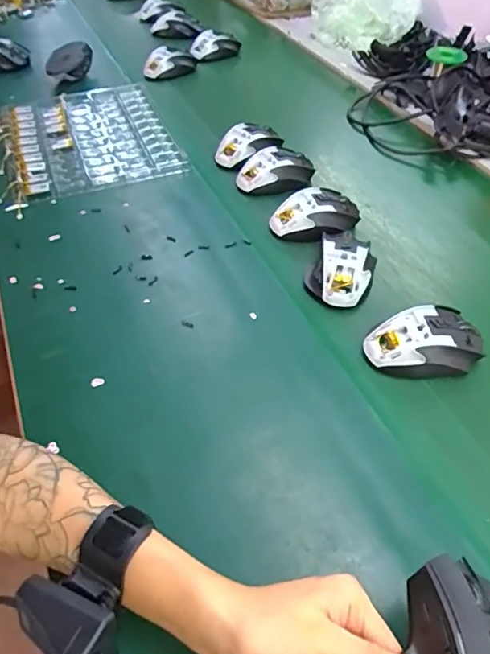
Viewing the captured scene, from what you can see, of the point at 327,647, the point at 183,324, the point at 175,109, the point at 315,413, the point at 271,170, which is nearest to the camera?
the point at 327,647

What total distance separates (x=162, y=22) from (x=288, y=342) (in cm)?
96.3

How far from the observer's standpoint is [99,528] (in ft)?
1.020

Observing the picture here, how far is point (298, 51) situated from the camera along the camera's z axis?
112.0 centimetres

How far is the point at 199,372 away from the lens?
484mm

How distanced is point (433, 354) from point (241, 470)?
0.215 m

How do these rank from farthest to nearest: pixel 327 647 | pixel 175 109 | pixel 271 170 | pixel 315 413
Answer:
pixel 175 109
pixel 271 170
pixel 315 413
pixel 327 647

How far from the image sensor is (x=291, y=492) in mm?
402

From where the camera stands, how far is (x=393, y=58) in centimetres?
92.2

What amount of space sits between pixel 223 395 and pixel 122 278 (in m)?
0.197

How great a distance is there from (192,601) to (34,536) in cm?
12.3

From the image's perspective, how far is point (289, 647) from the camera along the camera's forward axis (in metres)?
0.259

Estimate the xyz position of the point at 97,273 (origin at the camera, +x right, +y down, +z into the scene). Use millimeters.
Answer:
(-172, -62, 564)

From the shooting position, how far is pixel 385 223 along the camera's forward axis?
25.71 inches

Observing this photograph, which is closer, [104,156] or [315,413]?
[315,413]

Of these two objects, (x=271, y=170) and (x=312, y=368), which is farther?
(x=271, y=170)

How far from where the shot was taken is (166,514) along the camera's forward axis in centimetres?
38.6

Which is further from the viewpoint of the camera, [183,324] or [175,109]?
[175,109]

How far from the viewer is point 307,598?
27.6 cm

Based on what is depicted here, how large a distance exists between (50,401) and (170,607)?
0.770ft

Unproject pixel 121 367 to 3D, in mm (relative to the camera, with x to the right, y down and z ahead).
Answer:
(-121, 40, 477)

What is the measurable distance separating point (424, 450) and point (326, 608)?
0.678 feet

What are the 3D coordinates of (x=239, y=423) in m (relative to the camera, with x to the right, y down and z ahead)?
(-0.005, 0.089, 0.450)
